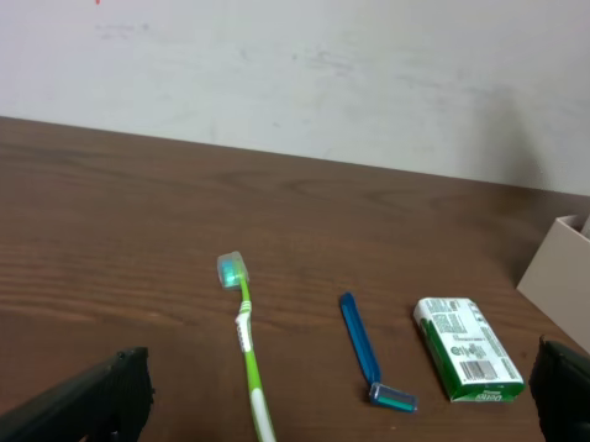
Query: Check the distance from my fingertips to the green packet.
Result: ~23.3 centimeters.
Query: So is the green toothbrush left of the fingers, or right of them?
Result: Left.
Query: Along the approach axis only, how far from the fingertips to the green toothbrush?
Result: ~21.8 centimeters.
